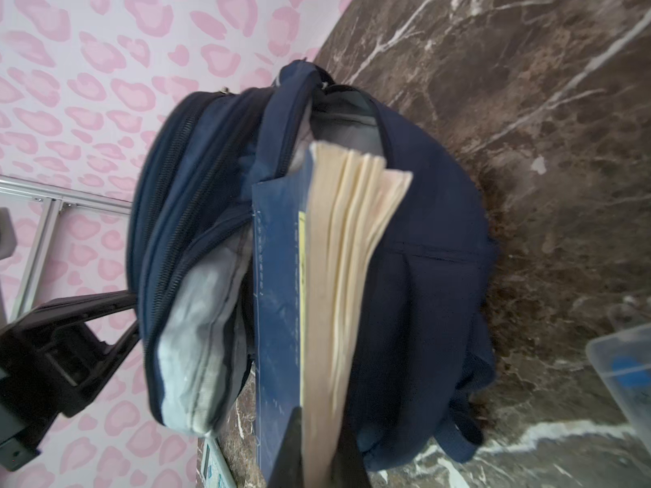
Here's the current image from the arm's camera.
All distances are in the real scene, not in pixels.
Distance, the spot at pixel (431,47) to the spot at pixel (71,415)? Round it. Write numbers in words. sixteen inches
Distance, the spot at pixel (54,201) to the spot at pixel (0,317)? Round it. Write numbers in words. twenty-nine inches
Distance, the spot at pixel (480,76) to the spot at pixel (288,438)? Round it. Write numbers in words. eleven inches
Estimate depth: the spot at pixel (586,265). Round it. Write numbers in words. six inches
